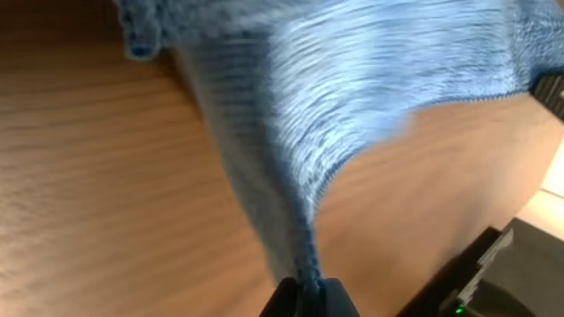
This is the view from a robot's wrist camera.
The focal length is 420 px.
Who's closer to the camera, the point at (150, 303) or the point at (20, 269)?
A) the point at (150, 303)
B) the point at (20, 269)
B
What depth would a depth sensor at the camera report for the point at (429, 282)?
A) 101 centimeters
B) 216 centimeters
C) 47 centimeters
C
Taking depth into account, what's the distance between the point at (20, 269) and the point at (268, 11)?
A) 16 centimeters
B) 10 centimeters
B
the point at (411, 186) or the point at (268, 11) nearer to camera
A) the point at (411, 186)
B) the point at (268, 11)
B
